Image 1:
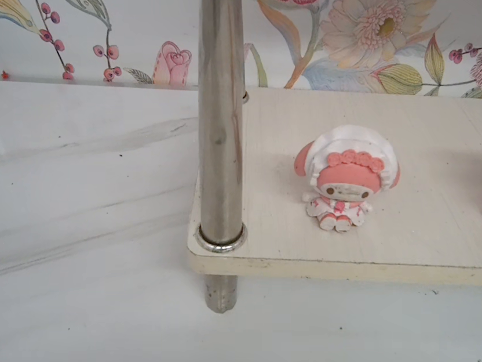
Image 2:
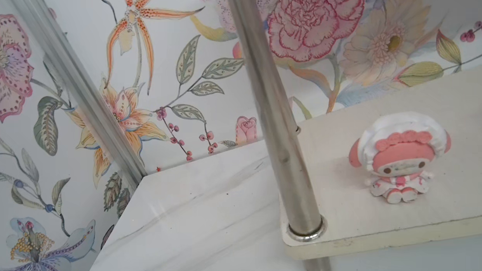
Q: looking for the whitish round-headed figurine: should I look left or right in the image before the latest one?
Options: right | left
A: right
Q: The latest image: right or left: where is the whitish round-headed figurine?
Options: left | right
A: right
